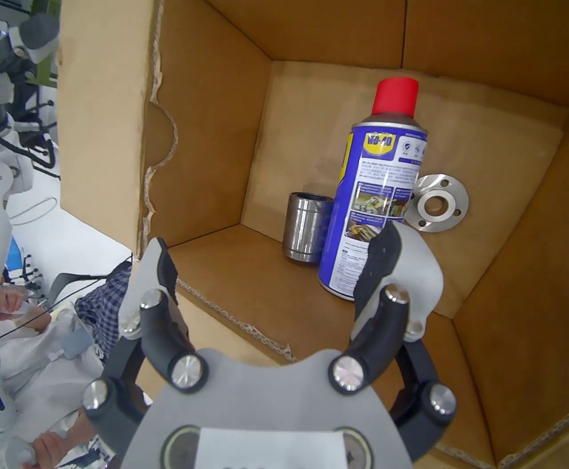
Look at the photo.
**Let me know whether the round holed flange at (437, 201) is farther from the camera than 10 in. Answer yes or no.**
no

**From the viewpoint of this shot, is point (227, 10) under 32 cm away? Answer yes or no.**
yes

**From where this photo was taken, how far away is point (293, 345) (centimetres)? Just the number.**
15.0

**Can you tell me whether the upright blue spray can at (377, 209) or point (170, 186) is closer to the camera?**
upright blue spray can at (377, 209)

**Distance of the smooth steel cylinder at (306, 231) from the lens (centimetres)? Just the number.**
22.1

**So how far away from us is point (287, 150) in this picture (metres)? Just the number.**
0.262

